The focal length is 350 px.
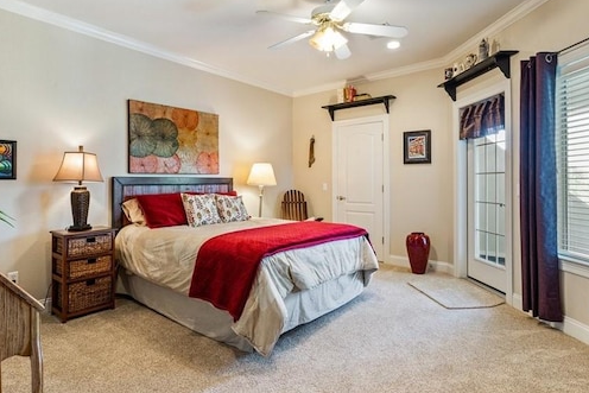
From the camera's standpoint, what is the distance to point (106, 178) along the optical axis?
365 centimetres

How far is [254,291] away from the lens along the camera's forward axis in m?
2.36

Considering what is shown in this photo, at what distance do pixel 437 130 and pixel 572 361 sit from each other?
294 centimetres

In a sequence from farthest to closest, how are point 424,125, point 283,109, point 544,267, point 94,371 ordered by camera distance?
point 283,109 > point 424,125 > point 544,267 > point 94,371

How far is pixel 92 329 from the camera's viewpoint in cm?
287

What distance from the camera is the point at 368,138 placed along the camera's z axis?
5.13m

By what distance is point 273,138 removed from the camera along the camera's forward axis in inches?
219

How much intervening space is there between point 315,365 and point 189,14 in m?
3.09

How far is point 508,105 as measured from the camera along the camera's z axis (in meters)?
3.28

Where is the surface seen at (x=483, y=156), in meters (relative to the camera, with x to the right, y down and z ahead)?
(2.16, -0.47, 3.97)

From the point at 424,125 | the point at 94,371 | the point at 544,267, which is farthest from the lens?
the point at 424,125

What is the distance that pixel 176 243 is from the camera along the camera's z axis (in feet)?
9.65

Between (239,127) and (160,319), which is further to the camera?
(239,127)

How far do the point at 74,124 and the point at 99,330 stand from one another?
6.38 feet

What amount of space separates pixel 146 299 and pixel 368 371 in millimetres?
2170

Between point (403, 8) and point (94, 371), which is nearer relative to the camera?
point (94, 371)

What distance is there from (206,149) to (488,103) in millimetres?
3356

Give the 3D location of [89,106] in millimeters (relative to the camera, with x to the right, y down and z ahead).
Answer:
(-2062, -913, 3478)

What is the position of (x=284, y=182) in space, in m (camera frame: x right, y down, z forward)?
(-0.17, -0.25, 5.82)

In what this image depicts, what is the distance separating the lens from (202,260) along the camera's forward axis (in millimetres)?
2654

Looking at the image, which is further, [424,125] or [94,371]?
[424,125]

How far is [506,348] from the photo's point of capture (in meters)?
2.52

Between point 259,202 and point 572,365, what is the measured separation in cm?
394
